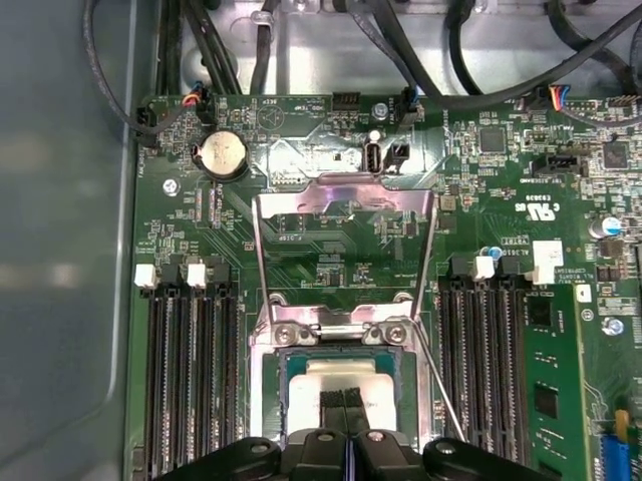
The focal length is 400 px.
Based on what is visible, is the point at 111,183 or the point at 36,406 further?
the point at 111,183

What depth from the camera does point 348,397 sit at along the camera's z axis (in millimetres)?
152

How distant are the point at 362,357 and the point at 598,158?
0.469 ft

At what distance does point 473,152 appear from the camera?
0.183 metres

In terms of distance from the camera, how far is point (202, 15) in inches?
7.61

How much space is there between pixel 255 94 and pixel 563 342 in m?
0.164

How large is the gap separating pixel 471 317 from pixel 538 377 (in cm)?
3.3

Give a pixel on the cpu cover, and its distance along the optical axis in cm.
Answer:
[346, 191], 13.2 cm

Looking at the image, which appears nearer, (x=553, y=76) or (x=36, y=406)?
(x=36, y=406)

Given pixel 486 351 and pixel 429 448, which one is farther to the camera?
pixel 486 351

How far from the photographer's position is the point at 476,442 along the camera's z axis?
16.4 cm

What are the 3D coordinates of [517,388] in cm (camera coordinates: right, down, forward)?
(8.3, 6.0, 16.5)

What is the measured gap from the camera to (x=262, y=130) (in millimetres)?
182

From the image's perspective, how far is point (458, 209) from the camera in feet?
0.587

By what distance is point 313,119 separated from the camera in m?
0.183

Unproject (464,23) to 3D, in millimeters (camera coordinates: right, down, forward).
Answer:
(76, -115, 204)

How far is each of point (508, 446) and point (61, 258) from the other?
184 millimetres

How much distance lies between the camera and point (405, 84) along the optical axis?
0.199m
